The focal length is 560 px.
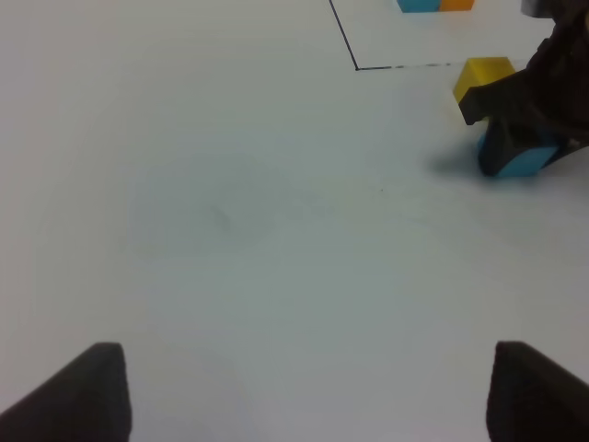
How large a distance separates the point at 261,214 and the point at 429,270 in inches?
5.11

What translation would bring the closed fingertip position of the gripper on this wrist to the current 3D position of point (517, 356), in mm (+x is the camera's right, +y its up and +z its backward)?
(40, 4, 13)

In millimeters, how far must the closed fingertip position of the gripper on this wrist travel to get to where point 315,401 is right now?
230

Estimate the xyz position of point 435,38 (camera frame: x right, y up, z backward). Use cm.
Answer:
(13.8, 18.9, -57.0)

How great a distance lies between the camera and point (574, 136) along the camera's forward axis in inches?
15.69

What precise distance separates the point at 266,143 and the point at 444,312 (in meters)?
0.195

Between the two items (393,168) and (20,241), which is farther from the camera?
(393,168)

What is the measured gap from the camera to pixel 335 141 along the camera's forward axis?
1.544 feet

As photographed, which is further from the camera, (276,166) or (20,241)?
(276,166)

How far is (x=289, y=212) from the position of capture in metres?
0.422

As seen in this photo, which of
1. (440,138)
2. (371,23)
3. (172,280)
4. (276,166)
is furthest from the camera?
(371,23)

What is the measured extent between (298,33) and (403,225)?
0.238 metres

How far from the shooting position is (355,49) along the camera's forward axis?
545 millimetres

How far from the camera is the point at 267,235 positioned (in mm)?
407

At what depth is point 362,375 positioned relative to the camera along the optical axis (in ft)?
1.160

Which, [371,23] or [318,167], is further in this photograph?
[371,23]

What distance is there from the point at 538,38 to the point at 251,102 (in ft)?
1.058

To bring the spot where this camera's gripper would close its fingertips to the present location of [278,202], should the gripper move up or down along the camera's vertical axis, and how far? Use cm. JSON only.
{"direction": "up", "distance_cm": 4.7}

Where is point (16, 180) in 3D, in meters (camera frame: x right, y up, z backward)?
(-0.206, 0.032, -0.409)

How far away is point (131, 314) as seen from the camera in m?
0.359

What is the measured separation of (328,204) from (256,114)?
4.32 inches

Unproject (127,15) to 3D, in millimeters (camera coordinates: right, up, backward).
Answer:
(-164, 199, -535)

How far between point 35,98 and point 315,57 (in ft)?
0.812

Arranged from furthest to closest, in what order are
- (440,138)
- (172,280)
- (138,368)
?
1. (440,138)
2. (172,280)
3. (138,368)

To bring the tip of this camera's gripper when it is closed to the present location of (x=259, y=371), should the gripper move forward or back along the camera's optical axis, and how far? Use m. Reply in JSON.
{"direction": "forward", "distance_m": 0.223}

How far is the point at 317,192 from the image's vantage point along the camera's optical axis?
436 mm

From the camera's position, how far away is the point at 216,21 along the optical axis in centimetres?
54.6
